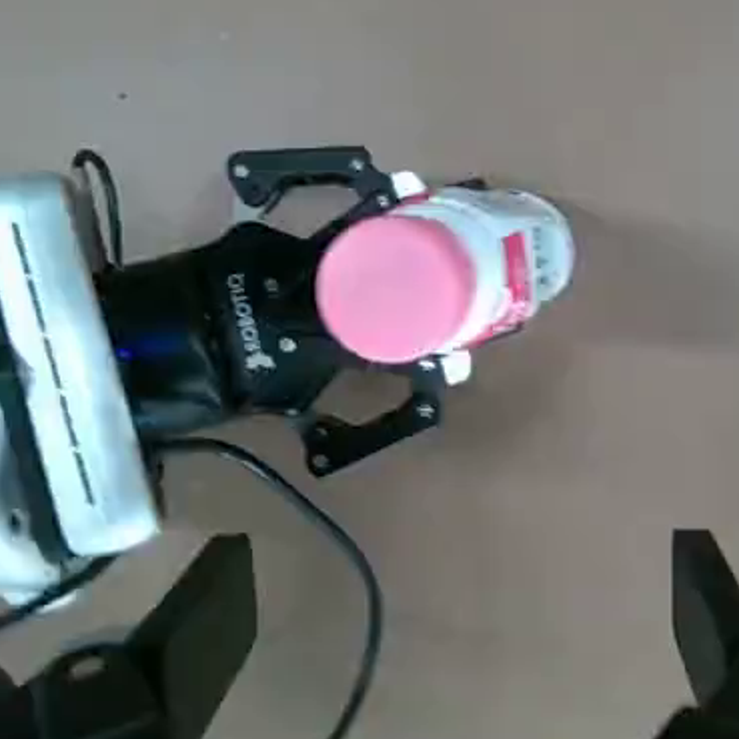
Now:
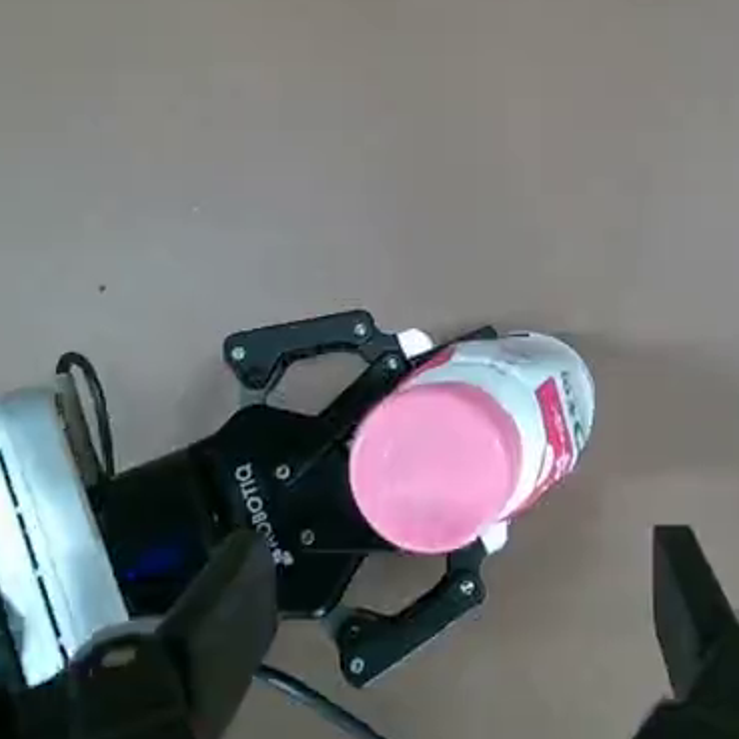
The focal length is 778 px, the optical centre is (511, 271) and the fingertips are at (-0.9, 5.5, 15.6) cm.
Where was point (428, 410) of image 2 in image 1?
[393, 237]
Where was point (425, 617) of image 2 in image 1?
[385, 429]
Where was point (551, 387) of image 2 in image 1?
[519, 239]
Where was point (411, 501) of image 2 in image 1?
[367, 316]
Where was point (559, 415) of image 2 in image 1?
[523, 265]
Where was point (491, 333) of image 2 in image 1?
[479, 185]
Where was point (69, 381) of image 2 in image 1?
[83, 175]
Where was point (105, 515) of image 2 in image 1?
[108, 300]
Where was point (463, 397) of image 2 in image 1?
[427, 231]
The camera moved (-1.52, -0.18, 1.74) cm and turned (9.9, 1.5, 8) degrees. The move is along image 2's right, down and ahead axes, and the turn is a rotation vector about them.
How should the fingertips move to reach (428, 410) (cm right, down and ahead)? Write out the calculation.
In image 1: (393, 237)
Lens distortion: small
Corrected for the turn = (393, 237) rotated by (-9.9, -1.5, -8) degrees = (377, 390)
Disparity in x = 377 − 428 = -51 px
Pixels from centre = 377 − 511 = -134 px
Depth = (focal length × move right − pixels from centre × move ahead) / disparity = (778 × (-1.52) − (-134) × 1.74) / (-51) = (-1182.56 − (-233.16)) / (-51) = -949.4 / (-51) = 18.6 cm
Right of the camera = (x − centre x) × depth / focal length = (428 − 511) × 18.6 / 778 = -2.0 cm
Down from the camera = (y − centre y) × depth / focal length = (410 − 271) × 18.6 / 778 = 3.3 cm
From the fingertips = (right, down, depth) − fingertips = (-2.0, 3.3, 18.6) − (-0.9, 5.5, 15.6) = (-1.1, -2.2, 3.0) cm
Is that point where the fingertips would close? no
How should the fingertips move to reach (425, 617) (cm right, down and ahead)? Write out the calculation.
In image 1: (385, 429)
Lens distortion: small
Corrected for the turn = (385, 429) rotated by (-9.9, -1.5, -8) degrees = (391, 595)
Disparity in x = 391 − 425 = -34 px
Pixels from centre = 391 − 511 = -120 px
Depth = (focal length × move right − pixels from centre × move ahead) / disparity = (778 × (-1.52) − (-120) × 1.74) / (-34) = (-1182.56 − (-208.8)) / (-34) = -973.76 / (-34) = 28.6 cm
Right of the camera = (x − centre x) × depth / focal length = (425 − 511) × 28.6 / 778 = -3.2 cm
Down from the camera = (y − centre y) × depth / focal length = (617 − 271) × 28.6 / 778 = 12.7 cm
From the fingertips = (right, down, depth) − fingertips = (-3.2, 12.7, 28.6) − (-0.9, 5.5, 15.6) = (-2.3, 7.2, 13.0) cm
Is that point where the fingertips would close? no
